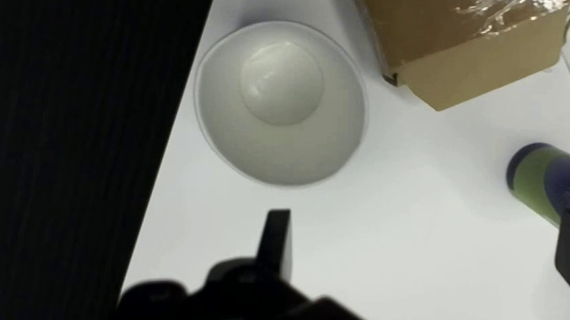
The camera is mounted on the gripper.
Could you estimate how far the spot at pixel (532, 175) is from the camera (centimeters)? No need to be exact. Estimated at 36 cm.
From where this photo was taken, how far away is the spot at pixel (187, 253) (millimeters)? Close to 411 mm.
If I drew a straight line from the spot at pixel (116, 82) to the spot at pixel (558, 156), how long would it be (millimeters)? My estimate is 989 mm.
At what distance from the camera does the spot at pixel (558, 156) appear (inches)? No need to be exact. Somewhere near 14 in.
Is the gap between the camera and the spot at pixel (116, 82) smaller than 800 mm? No.
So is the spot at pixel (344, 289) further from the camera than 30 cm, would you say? Yes.
